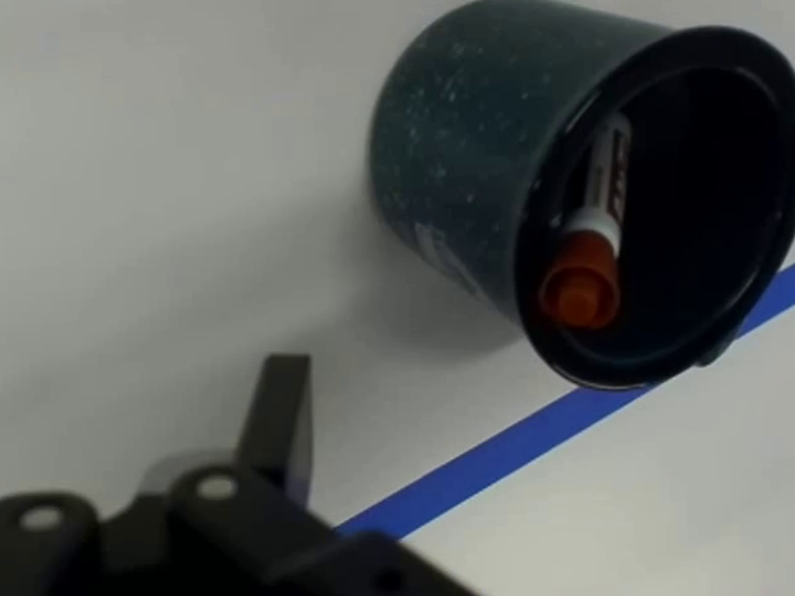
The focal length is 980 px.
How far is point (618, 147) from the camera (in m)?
0.28
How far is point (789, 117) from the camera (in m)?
0.27
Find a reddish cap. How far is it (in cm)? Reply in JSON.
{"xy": [576, 292], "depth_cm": 23.2}
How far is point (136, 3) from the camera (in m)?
0.26
